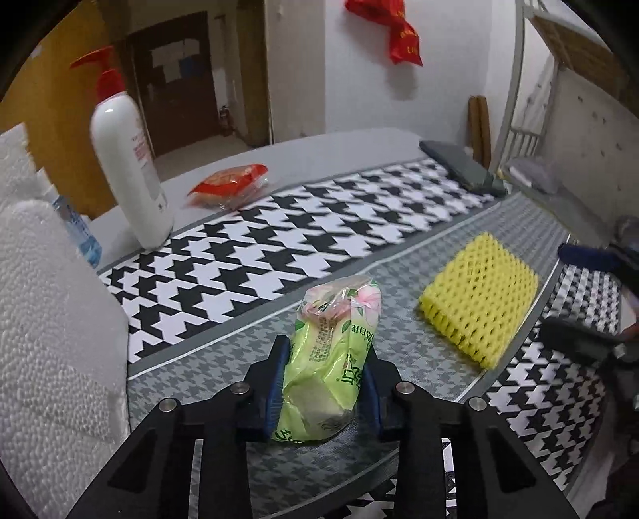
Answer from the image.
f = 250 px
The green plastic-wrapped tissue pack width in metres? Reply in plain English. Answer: That'd be about 0.030m.
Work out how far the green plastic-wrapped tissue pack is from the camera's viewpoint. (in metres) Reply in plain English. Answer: Depth: 0.105m.
